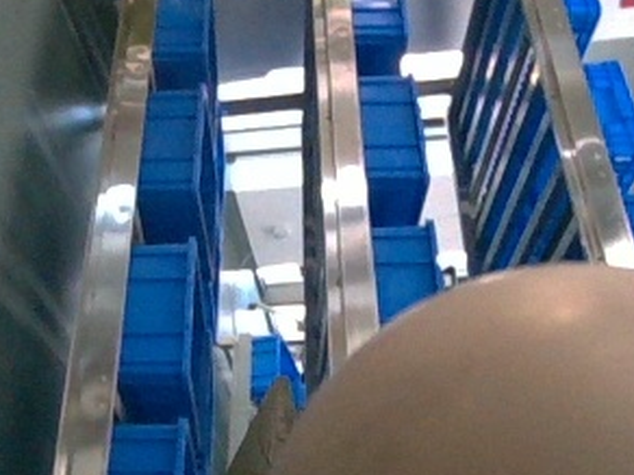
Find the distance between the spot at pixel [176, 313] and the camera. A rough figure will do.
184cm

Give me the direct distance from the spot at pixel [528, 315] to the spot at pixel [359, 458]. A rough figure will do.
2cm

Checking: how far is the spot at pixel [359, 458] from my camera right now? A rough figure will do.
8cm

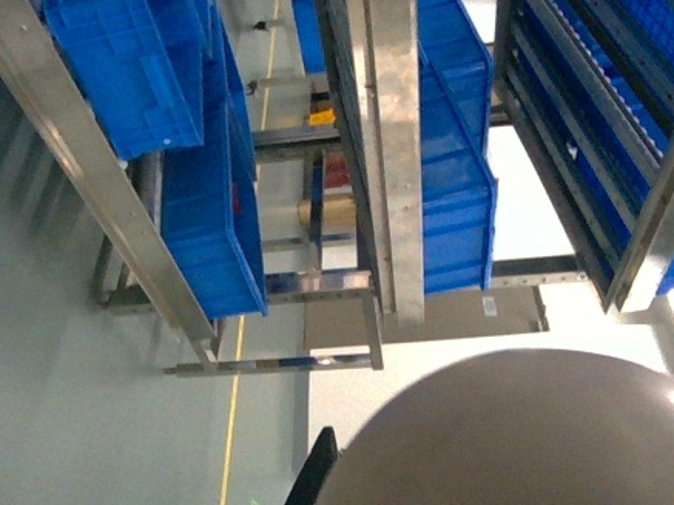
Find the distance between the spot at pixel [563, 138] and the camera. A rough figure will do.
171cm

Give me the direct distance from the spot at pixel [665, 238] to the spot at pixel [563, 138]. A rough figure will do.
53cm

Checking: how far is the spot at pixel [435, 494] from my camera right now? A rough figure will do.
9cm

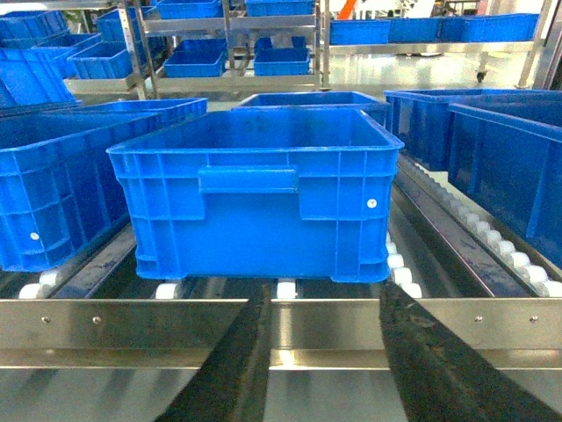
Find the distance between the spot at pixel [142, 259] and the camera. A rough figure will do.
42cm

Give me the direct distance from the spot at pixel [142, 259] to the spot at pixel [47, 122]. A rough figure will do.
61cm

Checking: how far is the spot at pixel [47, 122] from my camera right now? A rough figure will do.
81cm

